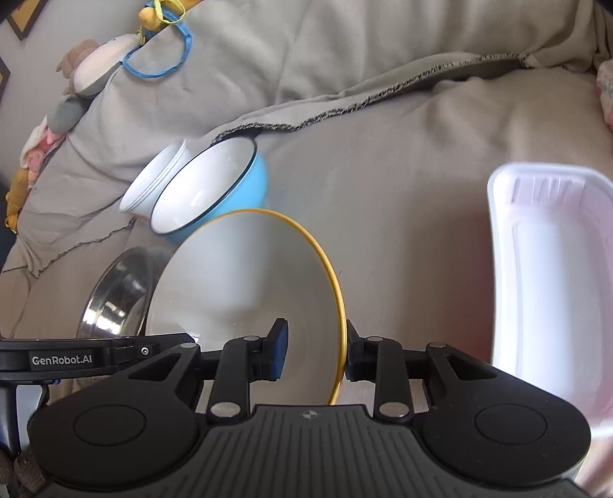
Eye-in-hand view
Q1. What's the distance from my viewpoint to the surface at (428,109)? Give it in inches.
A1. 11 inches from the camera.

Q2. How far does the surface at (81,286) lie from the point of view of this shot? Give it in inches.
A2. 19 inches.

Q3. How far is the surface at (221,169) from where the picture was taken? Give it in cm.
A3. About 31 centimeters.

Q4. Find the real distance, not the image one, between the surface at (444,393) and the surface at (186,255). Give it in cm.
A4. That's roughly 16 centimeters.

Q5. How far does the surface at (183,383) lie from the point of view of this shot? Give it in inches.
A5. Approximately 3 inches.

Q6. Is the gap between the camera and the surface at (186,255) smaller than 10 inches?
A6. yep

